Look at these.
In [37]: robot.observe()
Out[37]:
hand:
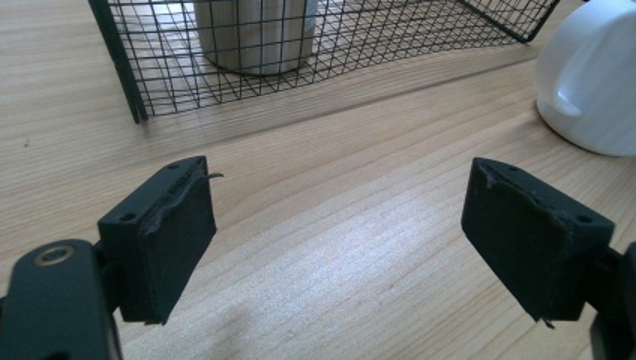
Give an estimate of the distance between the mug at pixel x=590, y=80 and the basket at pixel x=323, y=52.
18.1cm
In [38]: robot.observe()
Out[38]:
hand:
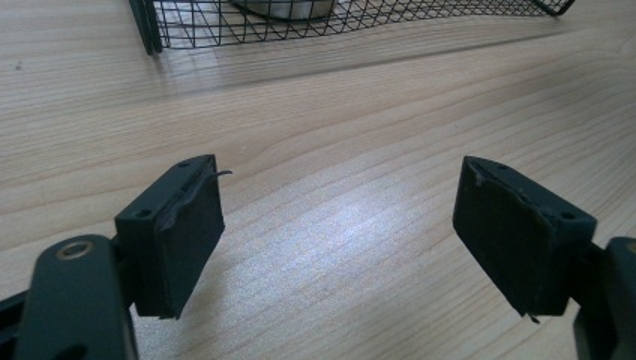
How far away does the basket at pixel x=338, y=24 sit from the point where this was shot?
22.4cm
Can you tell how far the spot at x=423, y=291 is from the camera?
12.5cm
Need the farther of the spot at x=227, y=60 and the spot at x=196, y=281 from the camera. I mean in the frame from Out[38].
the spot at x=227, y=60
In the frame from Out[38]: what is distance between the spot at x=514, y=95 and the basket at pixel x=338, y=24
12.8cm
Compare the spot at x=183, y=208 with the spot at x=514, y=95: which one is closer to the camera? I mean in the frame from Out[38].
the spot at x=183, y=208
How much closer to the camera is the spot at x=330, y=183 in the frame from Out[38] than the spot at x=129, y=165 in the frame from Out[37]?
2.7cm
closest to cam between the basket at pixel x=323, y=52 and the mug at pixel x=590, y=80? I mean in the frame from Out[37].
the mug
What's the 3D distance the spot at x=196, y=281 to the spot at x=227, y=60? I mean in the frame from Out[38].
13.4cm
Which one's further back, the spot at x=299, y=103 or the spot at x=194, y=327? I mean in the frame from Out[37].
the spot at x=299, y=103
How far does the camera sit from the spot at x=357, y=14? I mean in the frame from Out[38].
23.8cm
